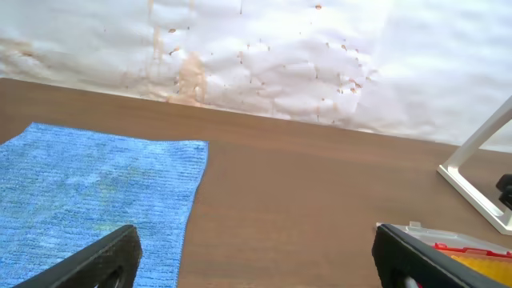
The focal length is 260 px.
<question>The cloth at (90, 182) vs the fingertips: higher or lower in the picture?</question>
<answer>The cloth at (90, 182) is higher in the picture.</answer>
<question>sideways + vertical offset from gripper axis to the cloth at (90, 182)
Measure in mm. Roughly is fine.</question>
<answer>It's 226 millimeters to the left and 124 millimeters down.</answer>
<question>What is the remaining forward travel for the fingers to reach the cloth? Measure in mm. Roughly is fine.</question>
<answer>That'd be 199 millimeters.</answer>
